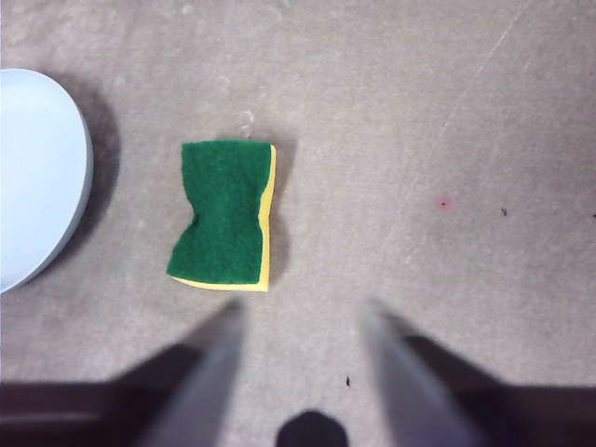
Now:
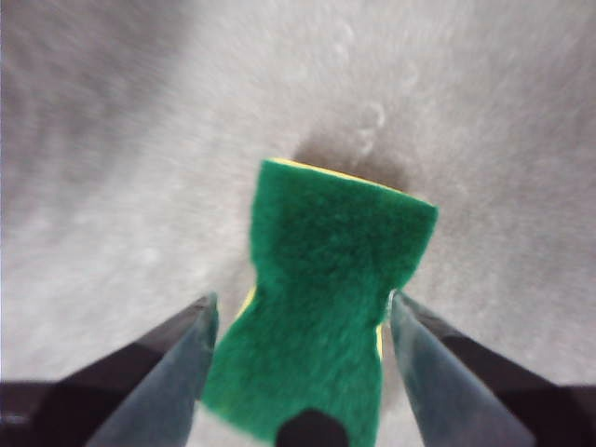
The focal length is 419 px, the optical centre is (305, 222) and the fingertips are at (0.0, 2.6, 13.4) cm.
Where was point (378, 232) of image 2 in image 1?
[242, 162]
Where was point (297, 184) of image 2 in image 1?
[201, 150]
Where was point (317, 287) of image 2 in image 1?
[218, 196]
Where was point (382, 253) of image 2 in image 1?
[247, 172]
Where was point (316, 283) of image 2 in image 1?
[217, 195]
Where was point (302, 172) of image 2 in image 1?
[203, 144]
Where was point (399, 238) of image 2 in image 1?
[254, 163]
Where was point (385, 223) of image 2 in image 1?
[244, 157]
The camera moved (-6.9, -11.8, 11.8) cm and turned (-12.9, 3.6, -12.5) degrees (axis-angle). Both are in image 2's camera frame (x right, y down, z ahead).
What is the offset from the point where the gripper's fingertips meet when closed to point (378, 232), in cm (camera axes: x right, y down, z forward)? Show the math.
Same point in image 1: (242, 162)
Lens distortion: small
Without the rotation = (242, 162) rotated by (12.9, -3.6, 12.5) degrees = (236, 44)
Shift in y = 44 - 232 = -188 px
Pixels from centre = 44 - 222 = -178 px
Depth = (focal length * move down - pixels from centre * move ahead) / shift = (419 * (-11.8) - (-178) * 11.8) / (-188) = (-4944.2 - (-2100.4)) / (-188) = -2843.8 / (-188) = 15.1 cm
Right of the camera = (x - centre x) * depth / focal length = (378 - 305) * 15.1 / 419 = 2.6 cm
Down from the camera = (y - centre y) * depth / focal length = (232 - 222) * 15.1 / 419 = 0.4 cm
From the fingertips = (right, down, depth) - fingertips = (2.6, 0.4, 15.1) - (0.0, 2.6, 13.4) = (2.6, -2.2, 1.7) cm
Between the fingers? no
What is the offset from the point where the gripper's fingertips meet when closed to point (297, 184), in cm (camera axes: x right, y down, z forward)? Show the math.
Same point in image 1: (201, 150)
Lens distortion: small
Without the rotation = (201, 150) rotated by (12.9, -3.6, 12.5) degrees = (194, 19)
Shift in y = 19 - 184 = -165 px
Pixels from centre = 19 - 222 = -203 px
Depth = (focal length * move down - pixels from centre * move ahead) / shift = (419 * (-11.8) - (-203) * 11.8) / (-165) = (-4944.2 - (-2395.4)) / (-165) = -2548.8 / (-165) = 15.4 cm
Right of the camera = (x - centre x) * depth / focal length = (297 - 305) * 15.4 / 419 = -0.3 cm
Down from the camera = (y - centre y) * depth / focal length = (184 - 222) * 15.4 / 419 = -1.4 cm
From the fingertips = (right, down, depth) - fingertips = (-0.3, -1.4, 15.4) - (0.0, 2.6, 13.4) = (-0.3, -4.0, 2.0) cm
Between the fingers? no
